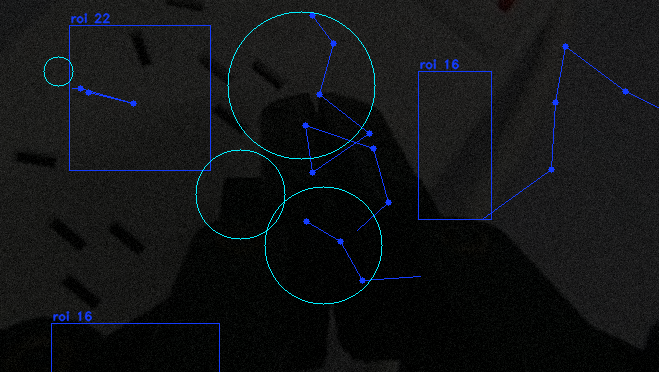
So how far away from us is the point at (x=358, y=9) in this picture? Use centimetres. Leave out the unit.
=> 13.4
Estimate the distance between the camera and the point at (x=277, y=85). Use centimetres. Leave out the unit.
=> 12.7
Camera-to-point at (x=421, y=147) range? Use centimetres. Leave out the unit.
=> 13.3
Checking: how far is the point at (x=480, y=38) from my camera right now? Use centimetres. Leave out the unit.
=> 13.9
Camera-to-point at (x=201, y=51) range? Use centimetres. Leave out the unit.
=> 12.4
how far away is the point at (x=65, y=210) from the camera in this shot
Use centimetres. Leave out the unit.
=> 11.2
